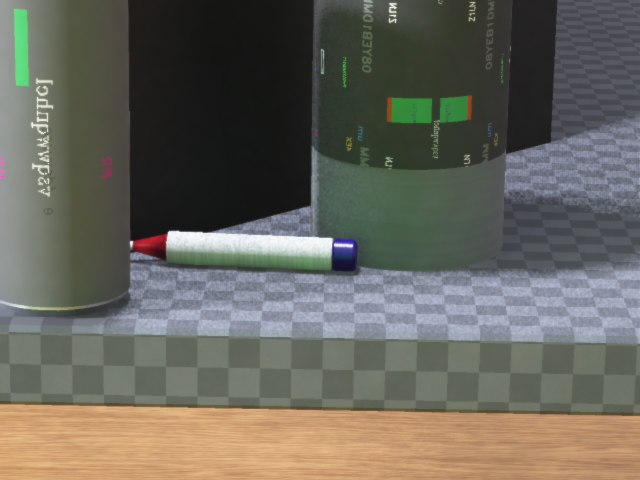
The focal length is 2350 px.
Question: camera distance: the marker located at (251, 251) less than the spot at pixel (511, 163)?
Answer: Yes

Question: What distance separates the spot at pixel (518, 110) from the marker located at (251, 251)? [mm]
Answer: Approx. 216 millimetres

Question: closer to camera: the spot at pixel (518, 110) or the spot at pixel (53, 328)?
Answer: The spot at pixel (53, 328)

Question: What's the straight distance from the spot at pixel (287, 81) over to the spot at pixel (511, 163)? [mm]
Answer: Approx. 140 millimetres

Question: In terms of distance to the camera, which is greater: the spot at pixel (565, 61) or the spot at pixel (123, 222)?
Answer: The spot at pixel (565, 61)

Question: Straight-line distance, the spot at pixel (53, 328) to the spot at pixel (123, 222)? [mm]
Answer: Approx. 46 millimetres

